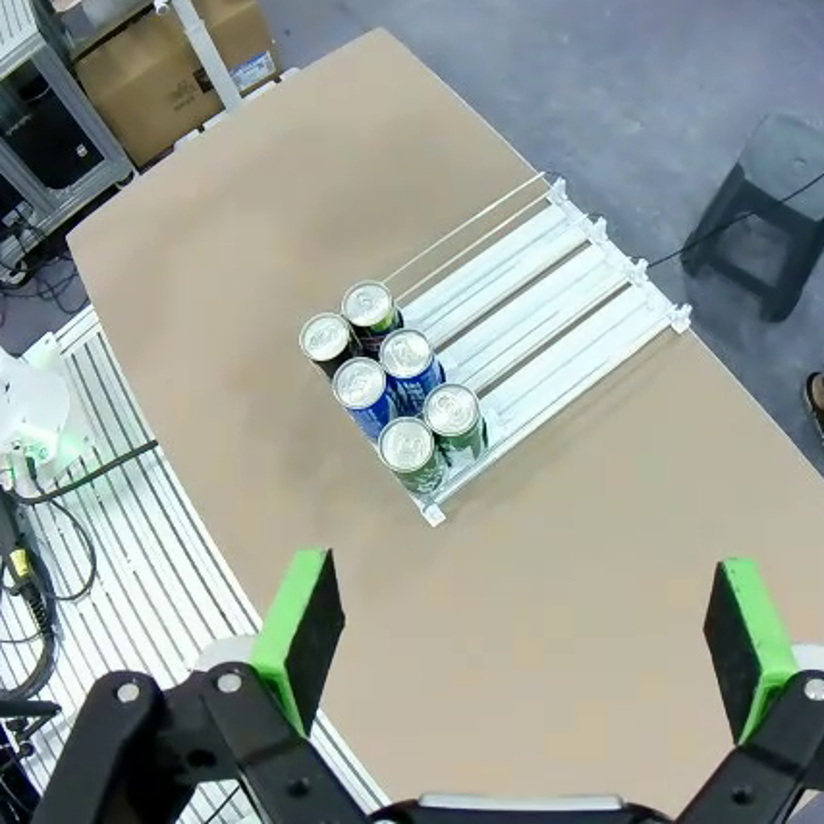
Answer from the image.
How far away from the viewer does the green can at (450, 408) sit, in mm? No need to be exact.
about 637 mm
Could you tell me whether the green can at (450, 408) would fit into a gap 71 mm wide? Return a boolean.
true
